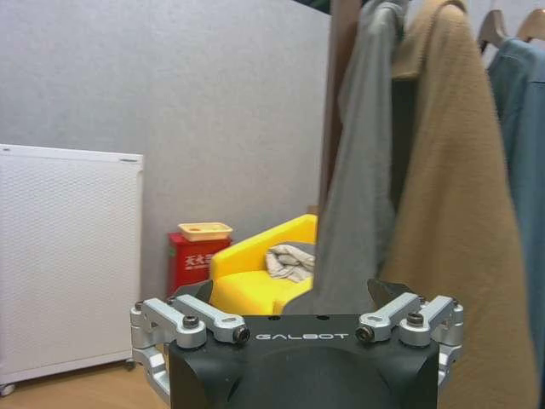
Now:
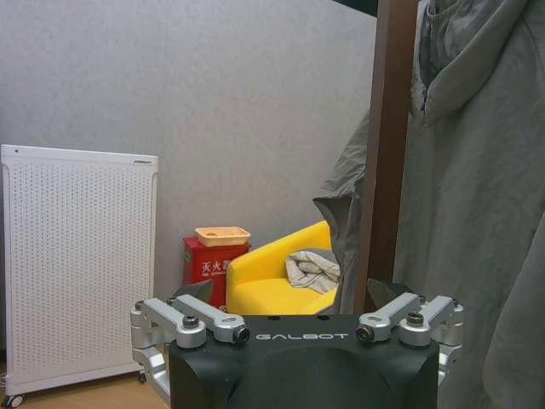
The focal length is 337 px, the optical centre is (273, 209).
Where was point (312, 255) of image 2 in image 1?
[291, 248]
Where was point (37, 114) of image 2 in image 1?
[23, 114]
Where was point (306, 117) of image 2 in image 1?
[285, 117]
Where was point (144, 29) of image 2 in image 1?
[128, 32]
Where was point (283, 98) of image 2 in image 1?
[262, 99]
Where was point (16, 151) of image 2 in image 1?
[5, 150]
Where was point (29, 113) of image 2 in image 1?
[15, 113]
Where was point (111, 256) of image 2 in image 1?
[99, 250]
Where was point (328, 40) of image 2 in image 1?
[305, 44]
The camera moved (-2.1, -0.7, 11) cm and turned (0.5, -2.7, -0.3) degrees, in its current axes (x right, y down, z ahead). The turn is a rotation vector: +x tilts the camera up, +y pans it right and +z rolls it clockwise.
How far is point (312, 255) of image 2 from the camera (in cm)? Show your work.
Match in image 1: (291, 248)
Lens distortion: small
Corrected for the turn = (291, 248) rotated by (-0.5, 2.7, 0.3) degrees = (307, 251)
Disparity in x = 307 - 312 = -5 px, too small to triangulate
Depth: about 190.8 cm
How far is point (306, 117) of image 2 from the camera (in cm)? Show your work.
Match in image 1: (285, 117)
Lens distortion: small
Corrected for the turn = (285, 117) rotated by (-0.5, 2.7, 0.3) degrees = (301, 120)
Disparity in x = 301 - 306 = -5 px, too small to triangulate
Depth: about 220.8 cm
